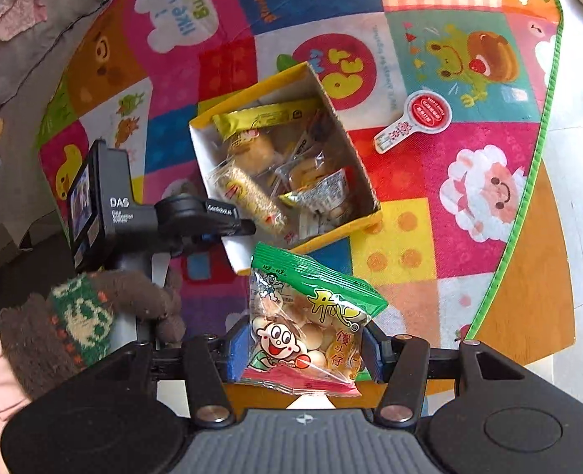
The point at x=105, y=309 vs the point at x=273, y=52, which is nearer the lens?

the point at x=105, y=309

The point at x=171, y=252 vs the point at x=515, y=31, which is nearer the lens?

the point at x=171, y=252

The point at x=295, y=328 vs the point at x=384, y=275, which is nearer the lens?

the point at x=295, y=328

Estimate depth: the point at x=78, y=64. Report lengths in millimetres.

about 406 mm

